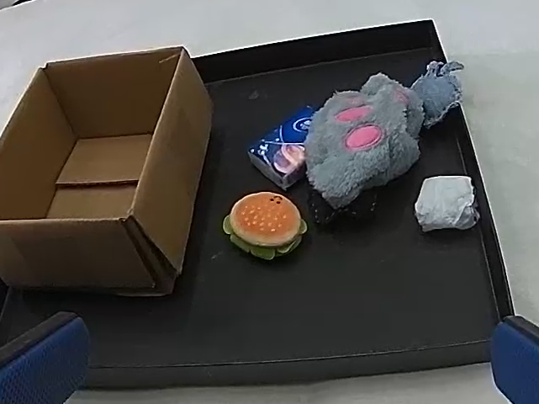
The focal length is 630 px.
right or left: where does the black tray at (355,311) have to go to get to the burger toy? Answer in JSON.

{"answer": "left"}

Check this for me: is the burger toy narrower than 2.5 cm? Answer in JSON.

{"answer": false}

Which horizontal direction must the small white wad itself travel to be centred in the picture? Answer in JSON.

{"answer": "left"}

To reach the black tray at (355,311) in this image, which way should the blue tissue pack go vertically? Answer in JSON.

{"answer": "down"}

